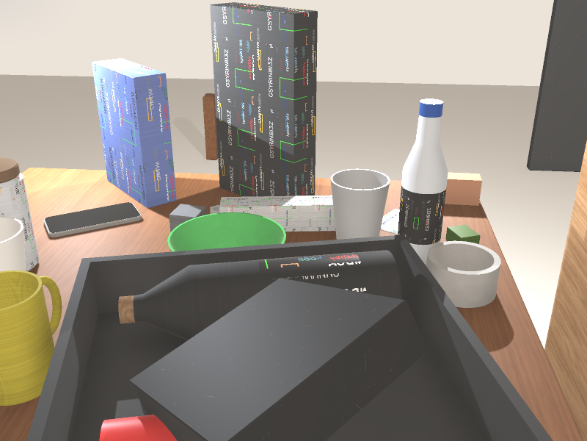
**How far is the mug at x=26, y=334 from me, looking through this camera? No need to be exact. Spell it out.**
Sixty-one centimetres

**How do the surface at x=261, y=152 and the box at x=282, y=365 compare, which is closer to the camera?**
The box at x=282, y=365

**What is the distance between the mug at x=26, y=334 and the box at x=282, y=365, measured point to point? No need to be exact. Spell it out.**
Thirty centimetres

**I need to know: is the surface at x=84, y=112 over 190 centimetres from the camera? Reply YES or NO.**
YES

